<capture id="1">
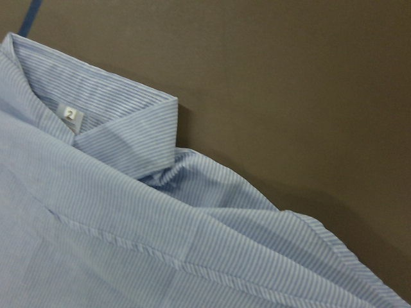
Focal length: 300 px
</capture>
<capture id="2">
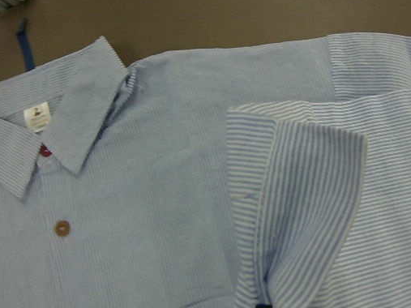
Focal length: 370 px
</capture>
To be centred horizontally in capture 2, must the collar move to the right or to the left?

Right

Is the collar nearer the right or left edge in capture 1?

Left

